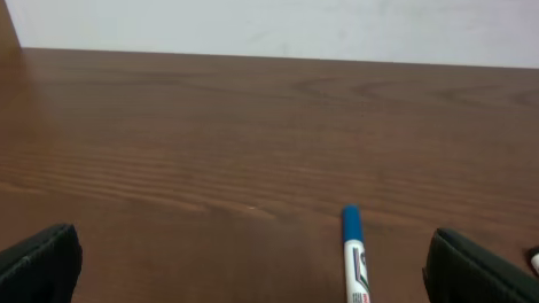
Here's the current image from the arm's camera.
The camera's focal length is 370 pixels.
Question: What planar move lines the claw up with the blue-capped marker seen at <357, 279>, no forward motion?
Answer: right 0.07 m, then down 0.14 m

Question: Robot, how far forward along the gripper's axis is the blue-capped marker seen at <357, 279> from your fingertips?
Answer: 0.11 m

